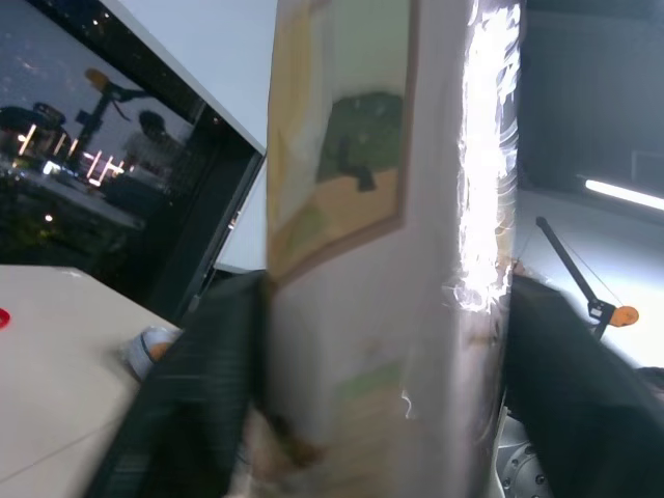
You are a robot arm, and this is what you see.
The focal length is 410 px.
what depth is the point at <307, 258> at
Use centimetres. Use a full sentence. Along the camera's viewing axis, the point at <307, 258> is 7.1 cm out.
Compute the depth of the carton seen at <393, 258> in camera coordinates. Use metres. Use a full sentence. The carton seen at <393, 258> lies at roughly 0.064 m from the camera.
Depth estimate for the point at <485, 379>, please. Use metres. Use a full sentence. From the viewpoint of this photo, the point at <485, 379> is 0.067 m away.
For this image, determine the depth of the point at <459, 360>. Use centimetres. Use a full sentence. Looking through the camera, the point at <459, 360> is about 6.5 cm away.
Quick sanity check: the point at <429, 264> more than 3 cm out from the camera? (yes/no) yes
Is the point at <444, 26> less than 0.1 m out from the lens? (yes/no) yes
